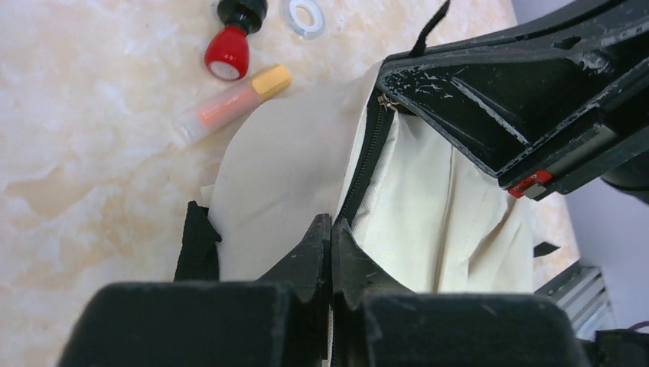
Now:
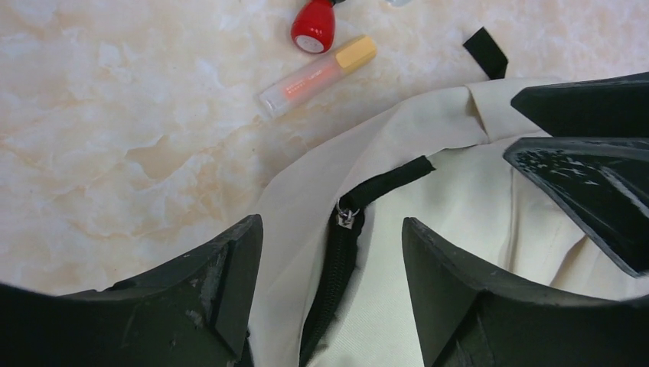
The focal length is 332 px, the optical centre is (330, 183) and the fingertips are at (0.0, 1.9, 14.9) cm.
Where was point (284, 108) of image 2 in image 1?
[200, 134]
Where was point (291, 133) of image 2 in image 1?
[209, 160]
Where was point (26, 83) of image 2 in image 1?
out of view
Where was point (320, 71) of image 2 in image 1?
[236, 97]
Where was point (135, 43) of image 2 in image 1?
[19, 63]
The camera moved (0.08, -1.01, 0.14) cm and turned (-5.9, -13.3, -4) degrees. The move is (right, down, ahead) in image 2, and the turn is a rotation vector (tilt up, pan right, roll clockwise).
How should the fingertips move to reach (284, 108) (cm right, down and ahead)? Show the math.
Match in image 1: (200, 134)
Lens distortion: small, but the point shifts too little to triangulate reliably
Depth by eye ≈ 27.0 cm
Right of the camera = (x − centre x) × depth / focal length = (284 − 330) × 27.0 / 332 = -3.7 cm
Down from the camera = (y − centre y) × depth / focal length = (108 − 183) × 27.0 / 332 = -6.1 cm
From the fingertips = (right, down, depth) − fingertips = (-3.7, -6.1, 27.0) − (0.0, 1.9, 14.9) = (-3.7, -8.0, 12.1) cm
Between the fingers? no
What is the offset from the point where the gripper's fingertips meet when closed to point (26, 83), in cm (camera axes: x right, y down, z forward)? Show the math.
Match in image 1: out of view, so can't triangulate
Depth by eye ≈ 21.4 cm
Right of the camera ≈ -19.9 cm
Down from the camera ≈ -6.5 cm
From the fingertips = (right, down, depth) − fingertips = (-19.9, -6.5, 21.4) − (0.0, 1.9, 14.9) = (-19.9, -8.4, 6.5) cm
Between the fingers? no
